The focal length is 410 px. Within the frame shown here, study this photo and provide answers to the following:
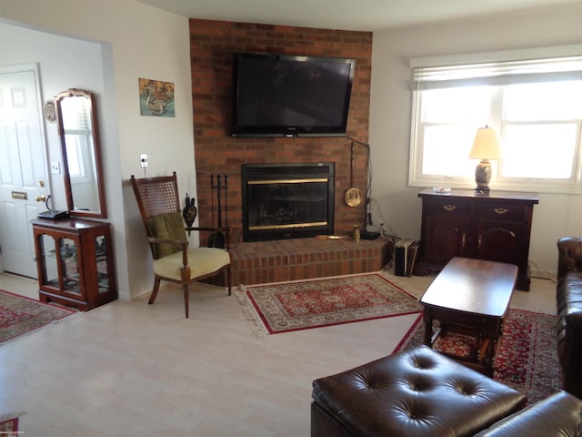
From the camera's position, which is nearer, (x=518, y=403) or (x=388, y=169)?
(x=518, y=403)

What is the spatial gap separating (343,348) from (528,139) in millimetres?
2828

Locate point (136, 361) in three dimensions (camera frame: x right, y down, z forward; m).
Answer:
(-0.95, 0.88, 2.53)

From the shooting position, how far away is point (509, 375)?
7.73 feet

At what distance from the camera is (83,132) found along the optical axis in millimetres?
3463

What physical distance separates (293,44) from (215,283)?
2.49m

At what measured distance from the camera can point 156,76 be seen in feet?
11.6

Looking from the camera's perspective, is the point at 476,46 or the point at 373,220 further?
the point at 373,220

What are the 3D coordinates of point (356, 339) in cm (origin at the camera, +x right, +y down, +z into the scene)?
(45, 83, 281)

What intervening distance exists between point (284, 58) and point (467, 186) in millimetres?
2252

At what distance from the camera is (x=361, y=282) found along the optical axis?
391cm

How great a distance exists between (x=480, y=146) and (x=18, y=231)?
4.57 metres

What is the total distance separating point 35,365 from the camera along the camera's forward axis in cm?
249

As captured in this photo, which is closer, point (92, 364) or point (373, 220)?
point (92, 364)

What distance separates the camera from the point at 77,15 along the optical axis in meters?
2.86

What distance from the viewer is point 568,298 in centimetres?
241

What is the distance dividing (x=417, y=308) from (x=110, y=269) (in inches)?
102

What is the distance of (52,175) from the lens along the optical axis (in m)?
3.80

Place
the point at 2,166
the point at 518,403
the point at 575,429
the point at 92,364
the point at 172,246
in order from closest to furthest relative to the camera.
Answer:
the point at 575,429
the point at 518,403
the point at 92,364
the point at 172,246
the point at 2,166

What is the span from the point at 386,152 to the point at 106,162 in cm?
284

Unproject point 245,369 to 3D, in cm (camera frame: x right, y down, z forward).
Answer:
(-27, 90, 245)

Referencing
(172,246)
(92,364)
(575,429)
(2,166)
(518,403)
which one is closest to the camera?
(575,429)

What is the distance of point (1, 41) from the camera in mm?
3807
